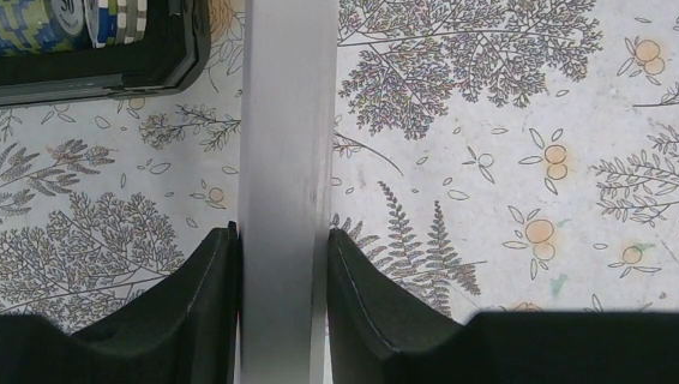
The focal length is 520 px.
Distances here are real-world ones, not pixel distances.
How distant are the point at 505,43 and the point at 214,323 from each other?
8.26 inches

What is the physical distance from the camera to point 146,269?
0.854ft

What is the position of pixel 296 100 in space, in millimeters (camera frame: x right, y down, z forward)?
(-11, -23, 125)

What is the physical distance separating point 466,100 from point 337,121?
0.201 ft

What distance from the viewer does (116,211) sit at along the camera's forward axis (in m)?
0.258

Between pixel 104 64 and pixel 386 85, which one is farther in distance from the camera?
pixel 386 85

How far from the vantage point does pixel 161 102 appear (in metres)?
0.252

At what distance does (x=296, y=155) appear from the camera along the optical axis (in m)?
0.126

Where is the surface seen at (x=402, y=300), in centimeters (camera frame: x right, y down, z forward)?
(1.1, 1.9, 9.2)

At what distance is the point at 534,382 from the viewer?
0.108ft

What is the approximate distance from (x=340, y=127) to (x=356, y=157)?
17 mm

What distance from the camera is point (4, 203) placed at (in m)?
0.259

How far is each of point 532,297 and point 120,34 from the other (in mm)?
219

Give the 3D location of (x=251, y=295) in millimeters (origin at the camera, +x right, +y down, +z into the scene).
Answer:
(-22, 25, 126)

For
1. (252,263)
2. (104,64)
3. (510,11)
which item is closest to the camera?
(252,263)

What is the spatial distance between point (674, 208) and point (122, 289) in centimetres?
27.0

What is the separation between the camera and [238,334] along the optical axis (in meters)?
0.128

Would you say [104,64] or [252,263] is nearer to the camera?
[252,263]

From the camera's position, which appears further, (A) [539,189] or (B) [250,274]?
(A) [539,189]

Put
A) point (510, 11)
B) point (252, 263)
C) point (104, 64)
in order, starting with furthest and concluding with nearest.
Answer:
point (510, 11) > point (104, 64) > point (252, 263)

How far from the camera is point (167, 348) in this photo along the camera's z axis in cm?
6.0

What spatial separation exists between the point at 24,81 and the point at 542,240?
242 millimetres

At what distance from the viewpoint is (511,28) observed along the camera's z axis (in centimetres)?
24.4
